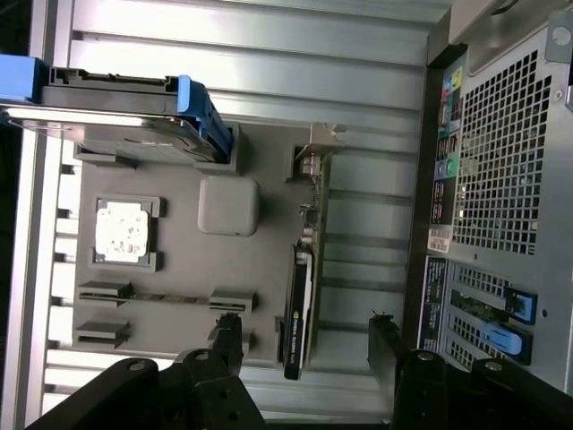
What depth would a depth sensor at the camera report for the spot at [370, 88]? Tell me briefly. It's roughly 0.317 m from the lens.
I'd like the distance from the camera to the gpu at [296, 313]. Tell me briefly. Maybe 0.240 m.
Work out how far the silvery metal bracket at [319, 148] is from the camera's viewpoint. Tell me briefly. Looks like 0.205 m.
